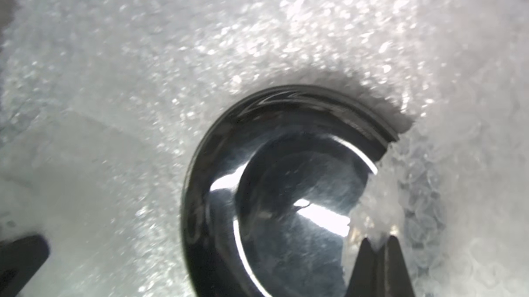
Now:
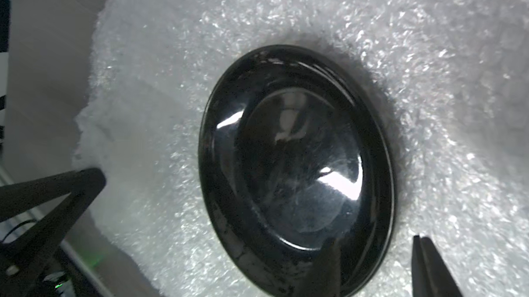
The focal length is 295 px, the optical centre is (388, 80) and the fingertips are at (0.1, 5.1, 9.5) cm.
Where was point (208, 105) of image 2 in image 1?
[197, 150]
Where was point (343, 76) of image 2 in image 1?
[381, 124]
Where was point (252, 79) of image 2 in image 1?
[261, 122]
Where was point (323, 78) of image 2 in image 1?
[355, 125]
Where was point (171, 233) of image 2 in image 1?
out of view
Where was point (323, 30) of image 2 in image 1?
[355, 70]
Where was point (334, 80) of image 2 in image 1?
[369, 128]
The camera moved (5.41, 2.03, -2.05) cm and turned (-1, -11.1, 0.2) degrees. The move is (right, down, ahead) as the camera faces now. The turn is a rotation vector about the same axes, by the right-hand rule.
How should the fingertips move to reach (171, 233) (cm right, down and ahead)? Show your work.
In image 1: out of view, so can't triangulate
Estimated depth ≈ 25.6 cm
Right of the camera ≈ -18.9 cm
Down from the camera ≈ 12.4 cm
From the fingertips = (right, down, depth) - fingertips = (-18.9, 12.4, 25.6) - (0.1, 5.1, 9.5) = (-19.0, 7.3, 16.1) cm
Between the fingers? no
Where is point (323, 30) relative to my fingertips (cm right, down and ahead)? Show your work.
In image 1: (355, 70)
Lens distortion: small
Without the rotation = (355, 70) rotated by (1, 11.1, -0.2) degrees = (412, 65)
Parallax in x = 412 - 323 = 89 px
Pixels from centre = 412 - 388 = 24 px
Depth = (focal length × move right - pixels from centre × move ahead) / parallax = (295 × 5.41 - 24 × (-2.05)) / 89 = (1595.95 - (-49.2)) / 89 = 1645.15 / 89 = 18.5 cm
Right of the camera ≈ -4.1 cm
Down from the camera ≈ -2.9 cm
From the fingertips = (right, down, depth) - fingertips = (-4.1, -2.9, 18.5) - (0.1, 5.1, 9.5) = (-4.2, -8.0, 9.0) cm
Between the fingers? no
